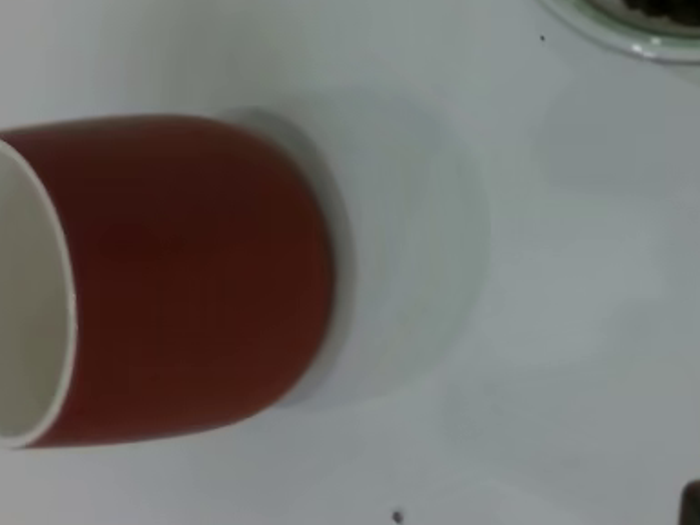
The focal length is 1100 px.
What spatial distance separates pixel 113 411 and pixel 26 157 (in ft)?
0.22

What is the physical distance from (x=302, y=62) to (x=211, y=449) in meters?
0.13

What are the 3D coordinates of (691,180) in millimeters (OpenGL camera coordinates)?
(75, 18, -244)

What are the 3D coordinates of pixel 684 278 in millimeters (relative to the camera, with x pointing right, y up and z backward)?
(75, -4, -248)

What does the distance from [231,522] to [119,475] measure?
6.4cm

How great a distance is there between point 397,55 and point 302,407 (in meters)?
0.11

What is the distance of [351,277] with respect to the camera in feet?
1.04

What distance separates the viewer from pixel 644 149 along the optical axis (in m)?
0.25

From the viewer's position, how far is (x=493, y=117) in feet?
0.92

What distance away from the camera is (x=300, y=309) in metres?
0.31

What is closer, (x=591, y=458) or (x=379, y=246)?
(x=591, y=458)

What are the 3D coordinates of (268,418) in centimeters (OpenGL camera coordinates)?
(-2.6, -4.9, -34.9)

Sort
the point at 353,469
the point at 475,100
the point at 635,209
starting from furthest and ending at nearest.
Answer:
the point at 353,469, the point at 475,100, the point at 635,209

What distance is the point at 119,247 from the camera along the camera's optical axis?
0.871 feet

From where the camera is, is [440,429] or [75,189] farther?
[440,429]

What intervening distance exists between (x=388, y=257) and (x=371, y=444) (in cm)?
5.5

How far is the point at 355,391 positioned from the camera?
0.32 meters

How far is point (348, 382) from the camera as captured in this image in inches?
12.73

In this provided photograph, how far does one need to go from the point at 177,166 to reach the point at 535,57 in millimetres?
96

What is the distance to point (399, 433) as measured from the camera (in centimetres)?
31.2

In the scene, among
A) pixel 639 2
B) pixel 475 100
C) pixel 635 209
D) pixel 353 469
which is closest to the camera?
pixel 639 2

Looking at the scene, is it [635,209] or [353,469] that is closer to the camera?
[635,209]

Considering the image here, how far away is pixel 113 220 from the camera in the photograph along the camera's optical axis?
0.877 feet
